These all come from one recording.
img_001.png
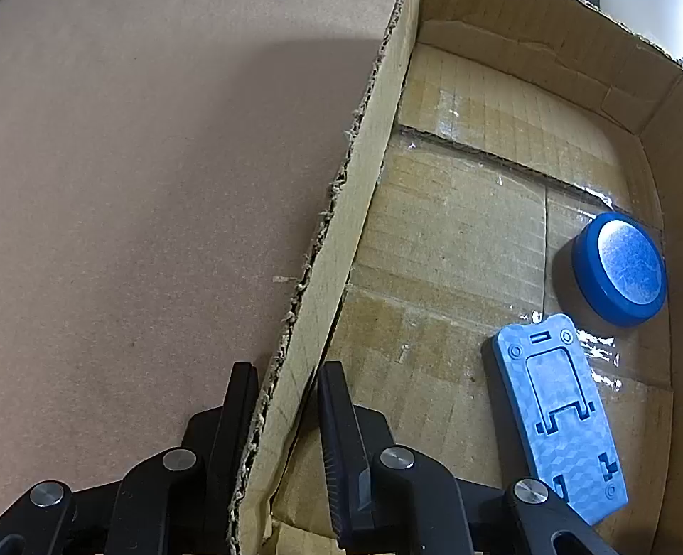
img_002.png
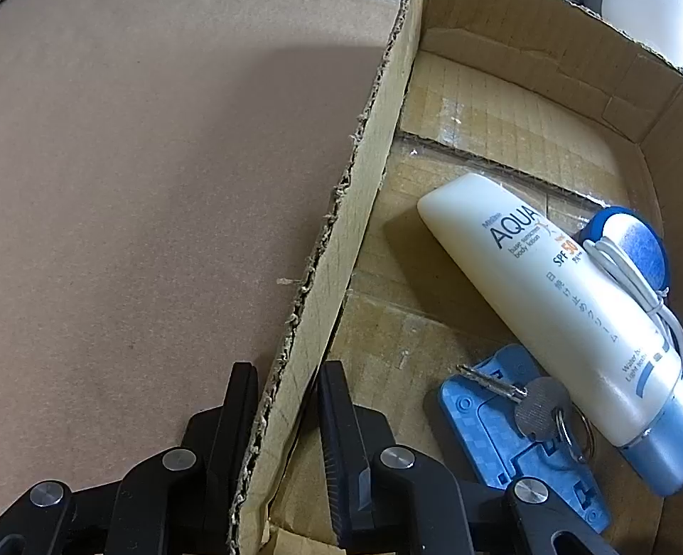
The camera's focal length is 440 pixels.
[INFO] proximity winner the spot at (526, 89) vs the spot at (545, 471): the spot at (545, 471)
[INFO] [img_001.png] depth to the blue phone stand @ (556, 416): 0.128 metres
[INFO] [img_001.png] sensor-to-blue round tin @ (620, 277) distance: 0.151 metres
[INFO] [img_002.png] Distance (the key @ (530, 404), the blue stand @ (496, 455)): 0.019 metres
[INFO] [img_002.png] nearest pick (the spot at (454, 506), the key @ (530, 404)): the spot at (454, 506)
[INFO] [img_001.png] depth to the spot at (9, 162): 0.154 metres
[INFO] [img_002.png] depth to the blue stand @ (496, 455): 0.121 metres
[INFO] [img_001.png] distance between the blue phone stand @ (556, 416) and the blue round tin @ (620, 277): 0.065 metres
